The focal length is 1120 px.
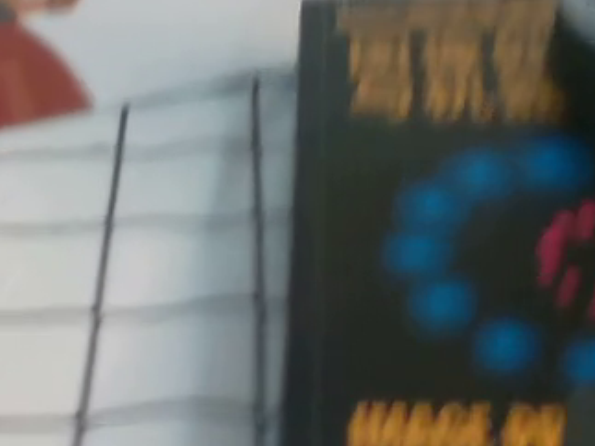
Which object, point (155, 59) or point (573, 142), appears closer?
point (573, 142)

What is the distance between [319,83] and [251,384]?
10.8 cm

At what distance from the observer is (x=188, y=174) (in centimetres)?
37.7

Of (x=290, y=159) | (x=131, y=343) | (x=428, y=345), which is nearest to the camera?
(x=428, y=345)

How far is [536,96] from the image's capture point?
350 mm

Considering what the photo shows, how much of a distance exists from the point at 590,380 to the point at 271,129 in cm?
17.0

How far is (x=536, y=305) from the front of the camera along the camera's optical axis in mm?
279

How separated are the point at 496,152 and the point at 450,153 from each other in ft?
0.043

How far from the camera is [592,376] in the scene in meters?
0.261

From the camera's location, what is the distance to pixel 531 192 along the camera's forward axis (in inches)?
12.33

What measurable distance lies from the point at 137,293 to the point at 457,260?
98 mm

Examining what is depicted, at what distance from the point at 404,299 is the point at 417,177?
0.051 m

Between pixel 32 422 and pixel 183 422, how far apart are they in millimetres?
40

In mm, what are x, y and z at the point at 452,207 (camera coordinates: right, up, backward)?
(42, 4, -309)

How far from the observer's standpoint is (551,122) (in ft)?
1.114

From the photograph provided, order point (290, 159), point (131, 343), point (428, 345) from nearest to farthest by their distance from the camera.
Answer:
point (428, 345)
point (131, 343)
point (290, 159)

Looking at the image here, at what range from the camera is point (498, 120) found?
13.42 inches

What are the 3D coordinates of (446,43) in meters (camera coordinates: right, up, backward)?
(0.049, 0.060, -0.376)

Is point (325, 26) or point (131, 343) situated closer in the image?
point (131, 343)

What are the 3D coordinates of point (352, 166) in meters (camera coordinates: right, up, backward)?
(0.016, 0.016, -0.325)

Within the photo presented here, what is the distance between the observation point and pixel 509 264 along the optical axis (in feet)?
0.953

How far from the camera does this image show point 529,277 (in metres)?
0.287

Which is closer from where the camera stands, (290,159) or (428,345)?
(428,345)
